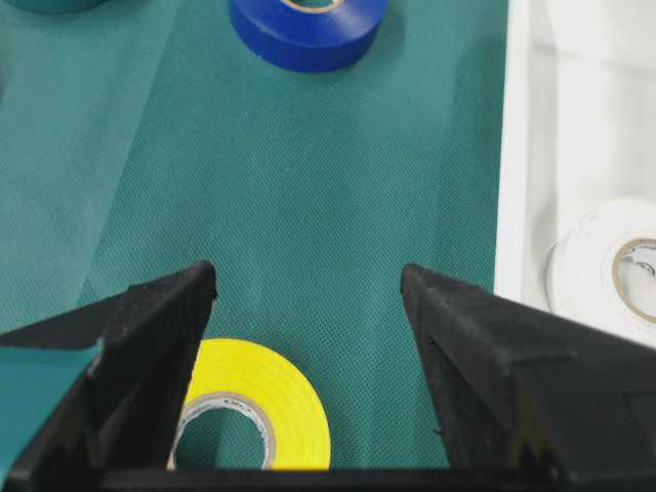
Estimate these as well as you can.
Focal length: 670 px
Q1. camera to the point at (445, 87) distance pls
In m, please. Reply in plain English.
A1. Roughly 0.317 m.

Q2. camera to the point at (249, 386) distance pls
In m, please. Reply in plain English.
A2. Roughly 0.228 m.

Q3. camera to the point at (146, 314) distance pls
In m, please. Reply in plain English.
A3. Roughly 0.110 m.

